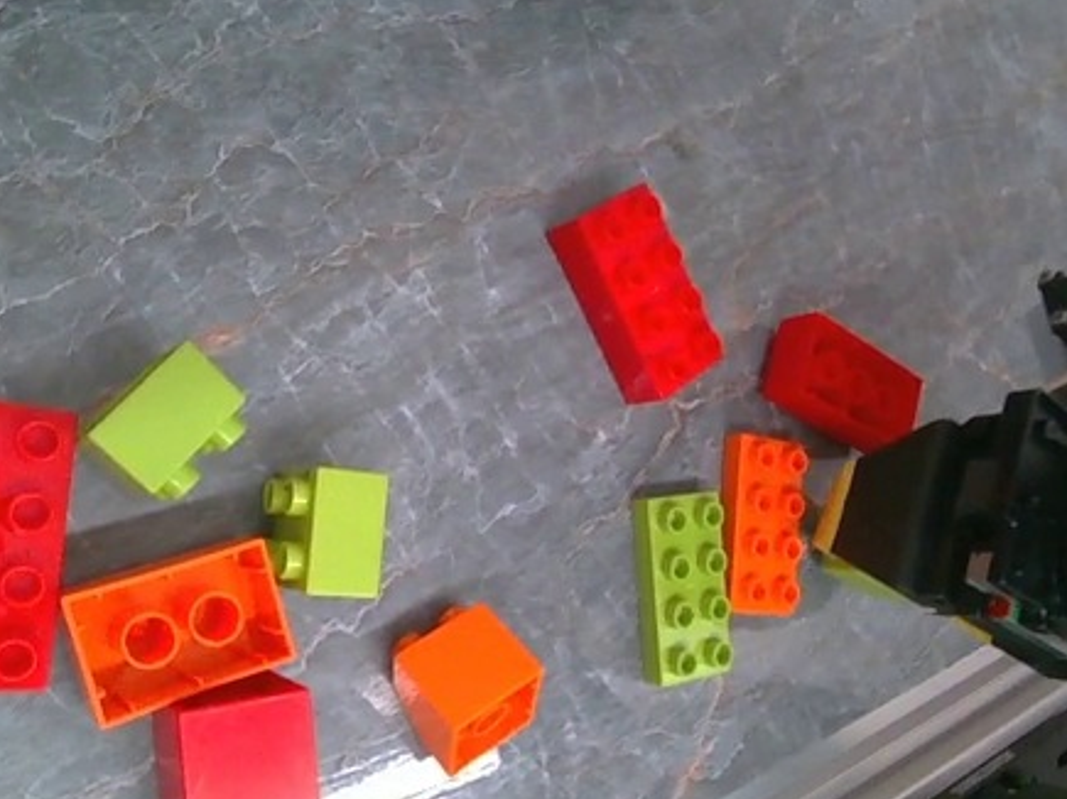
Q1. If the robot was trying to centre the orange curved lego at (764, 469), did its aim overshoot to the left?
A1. yes

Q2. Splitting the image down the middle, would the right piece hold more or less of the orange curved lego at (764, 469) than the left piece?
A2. more

